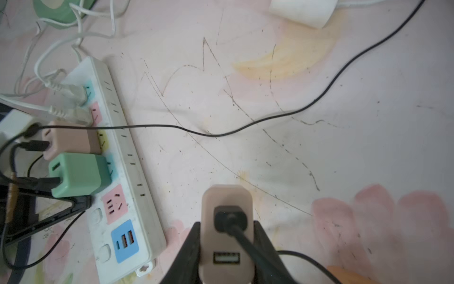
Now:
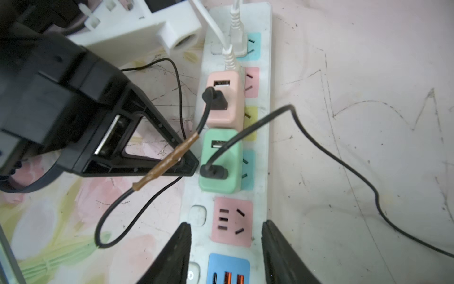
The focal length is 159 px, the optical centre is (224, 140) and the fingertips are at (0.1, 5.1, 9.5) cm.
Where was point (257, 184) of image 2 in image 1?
[119, 171]
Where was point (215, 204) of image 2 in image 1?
[103, 201]
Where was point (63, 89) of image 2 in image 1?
out of view
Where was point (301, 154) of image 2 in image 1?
[154, 132]
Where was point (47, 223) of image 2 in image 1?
out of view
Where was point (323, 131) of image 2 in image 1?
[160, 108]
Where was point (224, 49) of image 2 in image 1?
[49, 112]
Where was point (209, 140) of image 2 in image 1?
[51, 168]
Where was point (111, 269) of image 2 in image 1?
out of view
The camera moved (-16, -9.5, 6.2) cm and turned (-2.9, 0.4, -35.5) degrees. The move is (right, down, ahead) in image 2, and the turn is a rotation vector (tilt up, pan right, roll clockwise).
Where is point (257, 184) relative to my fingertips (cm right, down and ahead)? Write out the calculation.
In image 1: (119, 171)
Lens distortion: small
Without the rotation = (119, 171) rotated by (2.9, -0.4, 35.5) degrees = (121, 96)
Shift in x = 121 − 257 = -136 px
Pixels from centre = 121 − 224 = -103 px
Depth = (focal length × move right − pixels from centre × move ahead) ÷ shift = (159 × (-16) − (-103) × 6.2) ÷ (-136) = (-2544 − (-638.6)) ÷ (-136) = -1905.4 ÷ (-136) = 14.0 cm
Right of the camera ≈ 2.9 cm
Down from the camera ≈ 3.6 cm
From the fingertips = (right, down, depth) − fingertips = (2.9, 3.6, 14.0) − (0.1, 5.1, 9.5) = (2.8, -1.5, 4.5) cm
If I closed now, would that point be between the fingertips? no
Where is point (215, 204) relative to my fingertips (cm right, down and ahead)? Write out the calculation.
In image 1: (103, 201)
Lens distortion: small
Without the rotation = (103, 201) rotated by (2.9, -0.4, 35.5) degrees = (91, 111)
Shift in x = 91 − 215 = -124 px
Pixels from centre = 91 − 224 = -133 px
Depth = (focal length × move right − pixels from centre × move ahead) ÷ shift = (159 × (-16) − (-133) × 6.2) ÷ (-124) = (-2544 − (-824.6)) ÷ (-124) = -1719.4 ÷ (-124) = 13.9 cm
Right of the camera ≈ -0.8 cm
Down from the camera ≈ 5.3 cm
From the fingertips = (right, down, depth) − fingertips = (-0.8, 5.3, 13.9) − (0.1, 5.1, 9.5) = (-0.9, 0.2, 4.4) cm
If I closed now, would that point be between the fingertips? no
